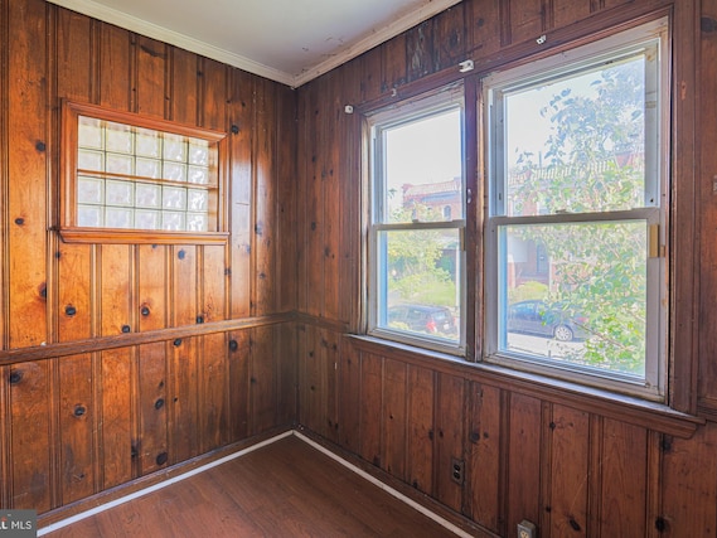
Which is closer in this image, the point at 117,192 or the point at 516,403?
the point at 516,403

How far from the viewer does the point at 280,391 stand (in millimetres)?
2976

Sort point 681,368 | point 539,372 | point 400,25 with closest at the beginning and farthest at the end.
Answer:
1. point 681,368
2. point 539,372
3. point 400,25

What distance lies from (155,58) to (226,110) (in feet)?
1.57

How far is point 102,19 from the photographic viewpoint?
6.85 feet

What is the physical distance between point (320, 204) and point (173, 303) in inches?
46.4

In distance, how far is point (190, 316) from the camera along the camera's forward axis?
8.21ft

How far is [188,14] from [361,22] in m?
0.95

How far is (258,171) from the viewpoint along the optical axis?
2810mm

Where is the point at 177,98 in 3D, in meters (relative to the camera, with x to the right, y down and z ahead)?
(-1.12, -1.05, 2.39)

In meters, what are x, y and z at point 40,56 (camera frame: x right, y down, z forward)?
(-1.60, -1.07, 1.94)

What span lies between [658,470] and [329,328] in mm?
1881

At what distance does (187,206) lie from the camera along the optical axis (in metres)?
2.48

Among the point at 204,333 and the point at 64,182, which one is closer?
the point at 64,182

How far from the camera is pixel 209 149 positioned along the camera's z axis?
259 centimetres

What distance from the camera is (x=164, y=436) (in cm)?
240

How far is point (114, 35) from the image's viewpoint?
2148 mm

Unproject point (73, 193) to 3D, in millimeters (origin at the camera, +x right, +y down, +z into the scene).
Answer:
(-1500, -398, 2029)

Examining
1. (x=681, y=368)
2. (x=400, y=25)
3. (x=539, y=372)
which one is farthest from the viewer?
(x=400, y=25)

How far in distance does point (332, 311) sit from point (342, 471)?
1.03 metres

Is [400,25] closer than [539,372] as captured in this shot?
No

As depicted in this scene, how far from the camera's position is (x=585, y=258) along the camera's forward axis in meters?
1.61

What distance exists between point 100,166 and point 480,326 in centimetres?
220
